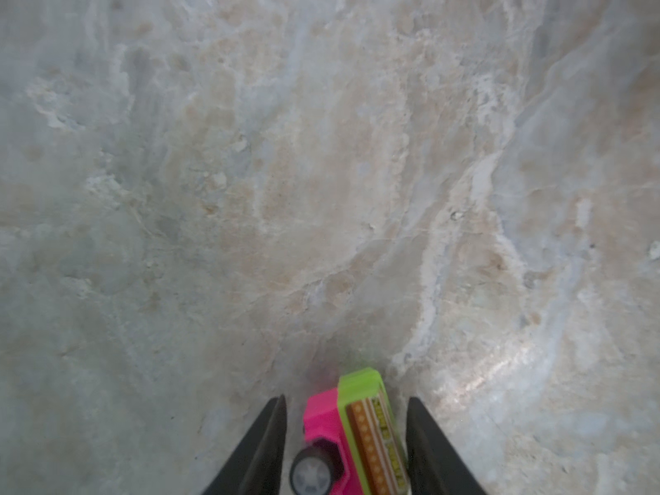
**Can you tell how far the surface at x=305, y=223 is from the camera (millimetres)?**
Around 114mm.

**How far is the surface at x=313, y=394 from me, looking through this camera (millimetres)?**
About 109mm.

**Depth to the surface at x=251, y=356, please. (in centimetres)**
The depth is 11.3cm.

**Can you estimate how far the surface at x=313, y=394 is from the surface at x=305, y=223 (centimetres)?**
That's roughly 6.3cm.

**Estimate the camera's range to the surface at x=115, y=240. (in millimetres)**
Around 123mm.

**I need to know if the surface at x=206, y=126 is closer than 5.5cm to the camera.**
No.

